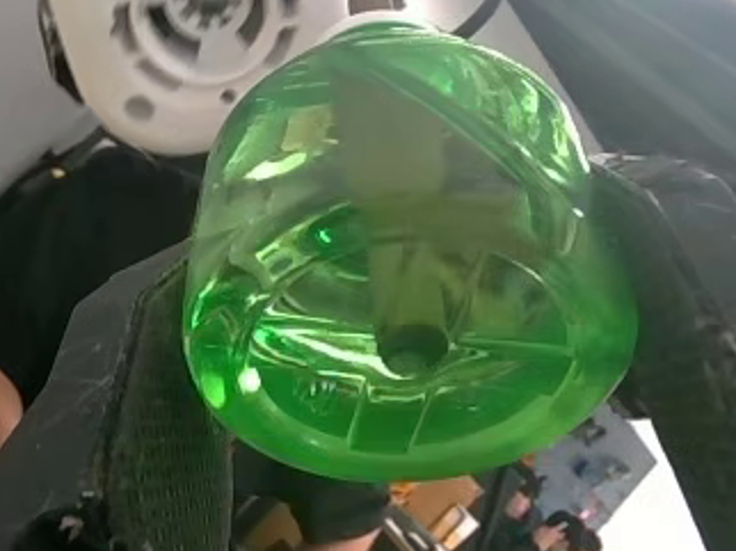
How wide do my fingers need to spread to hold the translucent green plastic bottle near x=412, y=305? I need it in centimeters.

Measured across, the translucent green plastic bottle near x=412, y=305 comes to 4.1 cm.

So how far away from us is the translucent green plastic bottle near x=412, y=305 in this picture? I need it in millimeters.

The camera sees the translucent green plastic bottle near x=412, y=305 at a depth of 88 mm.

